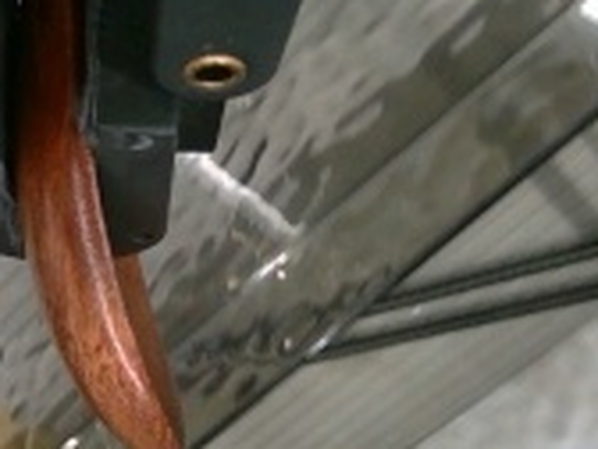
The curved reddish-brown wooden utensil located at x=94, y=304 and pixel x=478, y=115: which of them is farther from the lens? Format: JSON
{"result": "pixel x=478, y=115"}
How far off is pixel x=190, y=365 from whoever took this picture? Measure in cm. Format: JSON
{"result_cm": 24.1}
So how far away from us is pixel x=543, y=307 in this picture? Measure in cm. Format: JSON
{"result_cm": 33.0}
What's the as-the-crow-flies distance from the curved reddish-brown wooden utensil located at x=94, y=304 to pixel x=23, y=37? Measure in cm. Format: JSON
{"result_cm": 3.0}
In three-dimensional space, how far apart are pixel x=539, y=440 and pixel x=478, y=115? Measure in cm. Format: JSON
{"result_cm": 17.2}
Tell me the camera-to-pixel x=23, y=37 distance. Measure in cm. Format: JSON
{"result_cm": 8.0}
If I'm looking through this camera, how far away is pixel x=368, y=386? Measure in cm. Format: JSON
{"result_cm": 33.8}
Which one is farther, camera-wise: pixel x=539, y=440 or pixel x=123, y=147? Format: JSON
{"result": "pixel x=539, y=440"}
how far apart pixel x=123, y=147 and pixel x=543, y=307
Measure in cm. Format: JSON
{"result_cm": 28.1}
